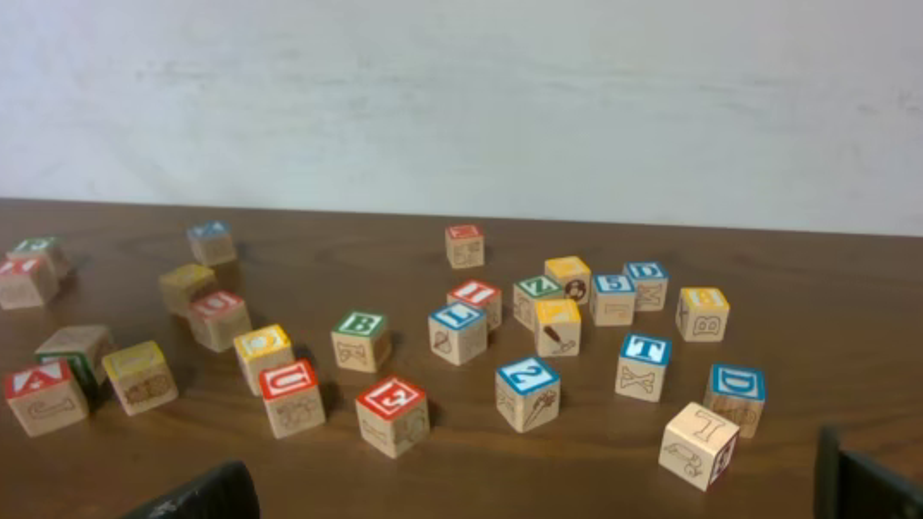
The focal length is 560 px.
After rotating the photo 90 degrees counterclockwise, is the red-lettered cube at <391, 404> higher or lower than the yellow-topped cube at <556, 311>?
=> Lower
If the yellow-topped cube at <556, 311> is to end up where the red-lettered cube at <391, 404> is now, must it go left or right in the camera view?
=> Left
